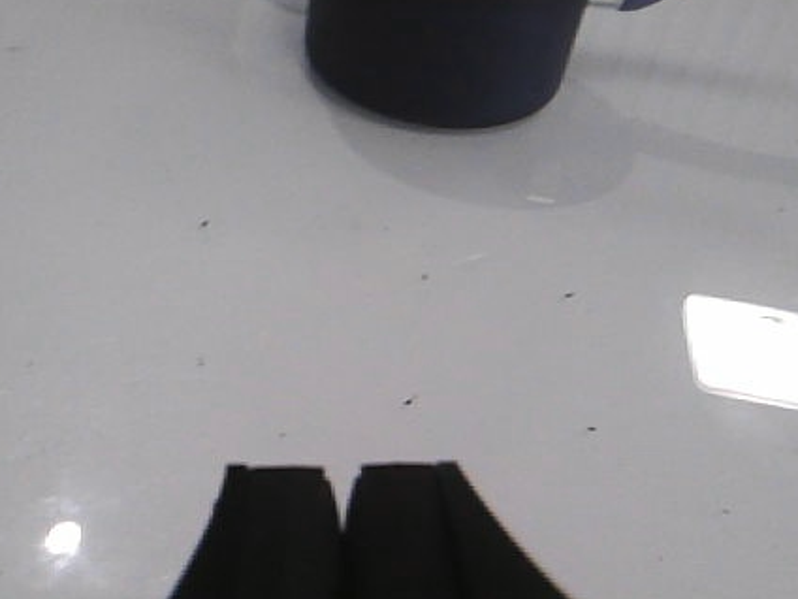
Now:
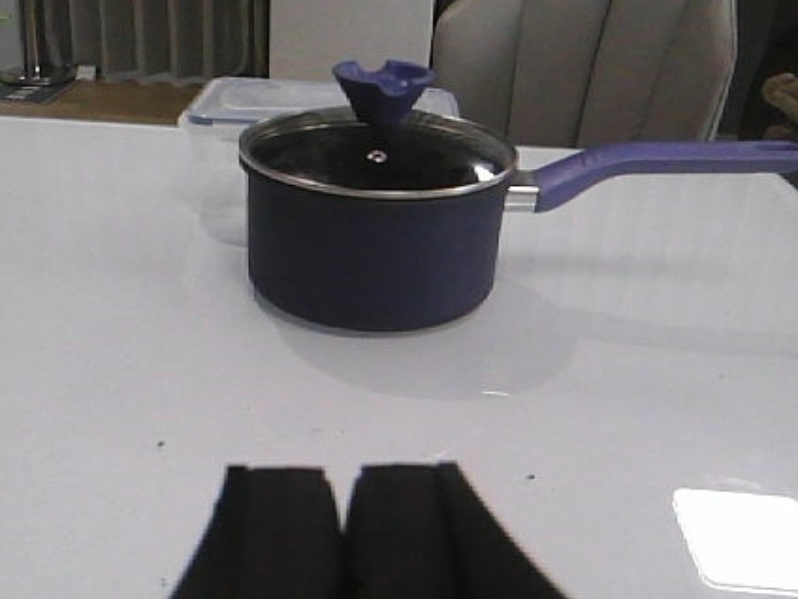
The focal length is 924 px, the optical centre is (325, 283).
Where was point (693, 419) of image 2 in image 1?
[744, 252]
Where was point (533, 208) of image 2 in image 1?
[619, 5]
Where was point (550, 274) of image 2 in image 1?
[622, 79]
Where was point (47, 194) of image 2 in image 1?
out of view
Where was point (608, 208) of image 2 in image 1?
[696, 8]
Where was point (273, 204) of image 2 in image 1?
out of view
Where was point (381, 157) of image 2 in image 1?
out of view
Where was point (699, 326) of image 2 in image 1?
[768, 153]
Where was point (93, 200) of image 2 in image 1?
out of view
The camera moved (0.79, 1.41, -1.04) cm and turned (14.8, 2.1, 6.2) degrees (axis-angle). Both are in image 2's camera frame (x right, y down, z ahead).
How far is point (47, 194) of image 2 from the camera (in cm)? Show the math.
In image 1: out of view, so can't triangulate
Estimated depth ≈ 72.8 cm
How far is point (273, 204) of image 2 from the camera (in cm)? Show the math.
In image 1: out of view, so can't triangulate
Estimated depth ≈ 53.2 cm
